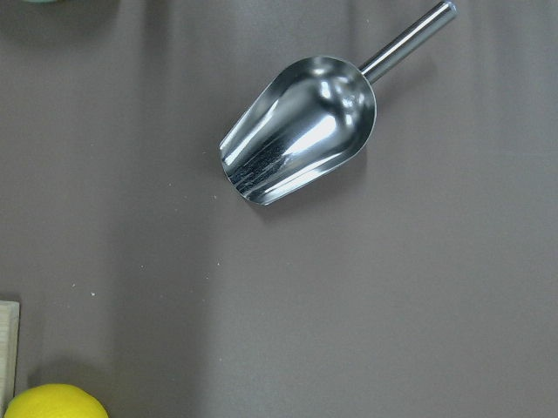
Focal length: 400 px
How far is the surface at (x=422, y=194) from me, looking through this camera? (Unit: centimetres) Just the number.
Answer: 38.4
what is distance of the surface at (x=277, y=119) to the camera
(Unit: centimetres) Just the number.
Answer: 35.9
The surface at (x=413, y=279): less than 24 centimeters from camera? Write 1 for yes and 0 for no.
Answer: 0
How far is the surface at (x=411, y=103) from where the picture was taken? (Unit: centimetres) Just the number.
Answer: 38.9
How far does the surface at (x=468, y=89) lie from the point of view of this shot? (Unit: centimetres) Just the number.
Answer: 39.0
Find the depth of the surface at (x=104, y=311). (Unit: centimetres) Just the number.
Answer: 37.4
